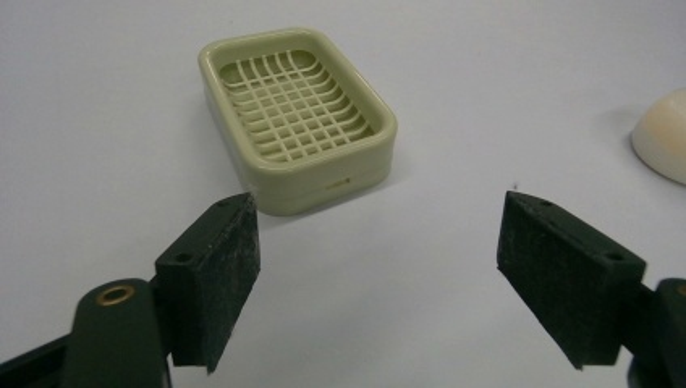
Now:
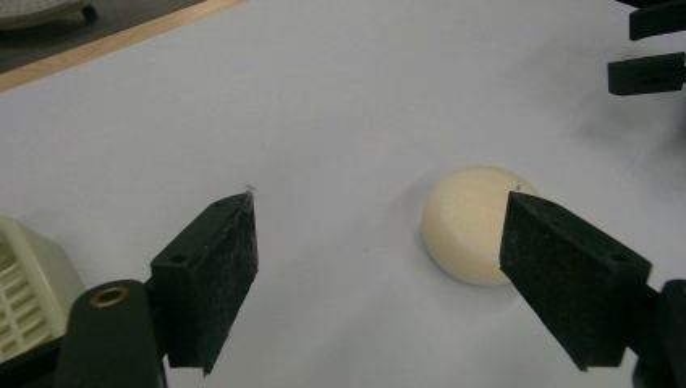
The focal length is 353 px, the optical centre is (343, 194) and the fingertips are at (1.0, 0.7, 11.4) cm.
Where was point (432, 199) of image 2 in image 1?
[655, 108]
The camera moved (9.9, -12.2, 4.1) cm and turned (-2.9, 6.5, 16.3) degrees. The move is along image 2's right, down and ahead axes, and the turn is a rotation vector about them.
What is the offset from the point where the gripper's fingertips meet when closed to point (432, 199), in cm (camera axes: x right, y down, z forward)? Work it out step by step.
Same point in image 1: (655, 108)
Lens distortion: small
With the camera's turn undone = (655, 108) rotated by (2.9, -6.5, -16.3) degrees = (560, 23)
Parallax in y = 23 − 199 = -176 px
Pixels from centre = 23 − 194 = -171 px
Depth = (focal length × move down − pixels from centre × move ahead) ÷ parallax = (353 × (-12.2) − (-171) × 4.1) ÷ (-176) = (-4306.6 − (-701.1)) ÷ (-176) = -3605.5 ÷ (-176) = 20.5 cm
Right of the camera = (x − centre x) × depth ÷ focal length = (432 − 343) × 20.5 ÷ 353 = 5.2 cm
Down from the camera = (y − centre y) × depth ÷ focal length = (199 − 194) × 20.5 ÷ 353 = 0.3 cm
Offset = (right, down, depth) − fingertips = (5.2, 0.3, 20.5) − (1.0, 0.7, 11.4) = (4.2, -0.4, 9.1) cm
If I closed now, would that point be between the fingertips? no
